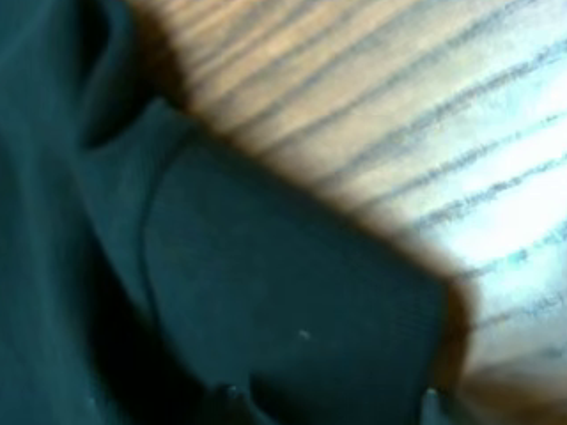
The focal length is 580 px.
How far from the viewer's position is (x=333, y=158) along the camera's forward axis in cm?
12.2

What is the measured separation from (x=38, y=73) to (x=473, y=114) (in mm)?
98

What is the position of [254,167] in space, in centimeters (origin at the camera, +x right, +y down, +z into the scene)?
(-0.6, -1.0, 12.8)

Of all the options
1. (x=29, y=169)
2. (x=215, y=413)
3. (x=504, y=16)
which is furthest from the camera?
(x=29, y=169)

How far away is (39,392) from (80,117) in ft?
0.197

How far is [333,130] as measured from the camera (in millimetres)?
122

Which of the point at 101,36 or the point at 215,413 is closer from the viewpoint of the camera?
the point at 215,413

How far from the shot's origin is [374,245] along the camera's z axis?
113mm

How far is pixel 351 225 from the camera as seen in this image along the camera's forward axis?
0.117m

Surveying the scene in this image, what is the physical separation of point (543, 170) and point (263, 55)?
67 millimetres

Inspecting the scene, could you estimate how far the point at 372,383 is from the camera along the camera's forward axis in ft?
0.343

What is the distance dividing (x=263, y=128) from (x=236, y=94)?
1.1cm

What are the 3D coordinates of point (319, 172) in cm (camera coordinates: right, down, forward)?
(0.8, -0.9, 12.3)

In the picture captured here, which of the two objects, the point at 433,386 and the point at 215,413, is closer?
the point at 215,413

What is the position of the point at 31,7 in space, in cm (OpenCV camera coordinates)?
(-6.4, -5.2, 15.0)

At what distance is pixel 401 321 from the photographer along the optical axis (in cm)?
10.3

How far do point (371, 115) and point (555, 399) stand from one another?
0.064 m

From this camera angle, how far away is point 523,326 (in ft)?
0.331

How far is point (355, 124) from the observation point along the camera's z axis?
4.69 inches

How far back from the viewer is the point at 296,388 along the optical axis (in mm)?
108

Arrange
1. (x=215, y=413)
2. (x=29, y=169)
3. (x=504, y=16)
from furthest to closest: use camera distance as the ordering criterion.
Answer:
1. (x=29, y=169)
2. (x=504, y=16)
3. (x=215, y=413)

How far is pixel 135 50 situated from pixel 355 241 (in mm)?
71
